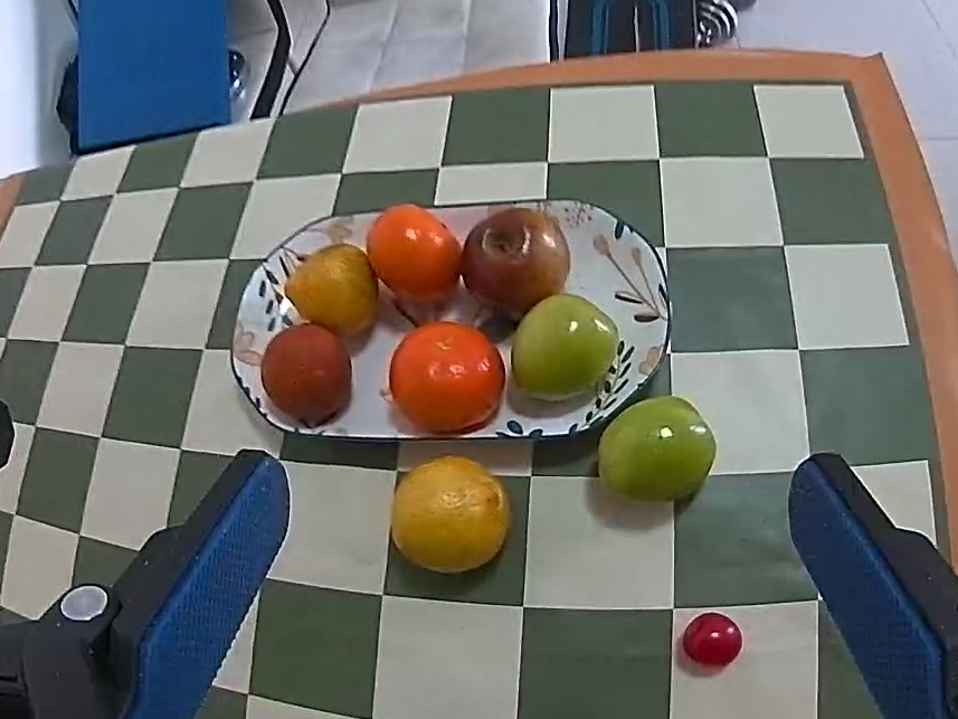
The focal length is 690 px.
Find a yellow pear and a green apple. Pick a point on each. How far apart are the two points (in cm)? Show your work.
Yellow pear: at (332, 286), depth ≈ 39.1 cm
Green apple: at (565, 347), depth ≈ 35.7 cm
Gap across the image ≈ 13.7 cm
Depth gap = 39.1 − 35.7 = 3.4 cm
Distance = √(gap across the image² + depth gap²) = √(13.7² + 3.4²) = 14.1 cm
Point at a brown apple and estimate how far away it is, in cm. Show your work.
Pixel: (517, 256)
Edge pixels: (466, 289), (563, 229)
Size in the image = √((563 − 466)² + (289 − 229)²) = 114 px
Actual size ≈ 6.5 cm
Distance = focal length × actual size / size in the image = 690 × 6.5 / 114 = 39.3 cm
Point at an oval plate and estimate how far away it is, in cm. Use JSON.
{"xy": [641, 281], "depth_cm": 41.0}
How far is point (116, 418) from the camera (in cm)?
42.8
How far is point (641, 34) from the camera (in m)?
1.432
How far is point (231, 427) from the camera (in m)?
0.415
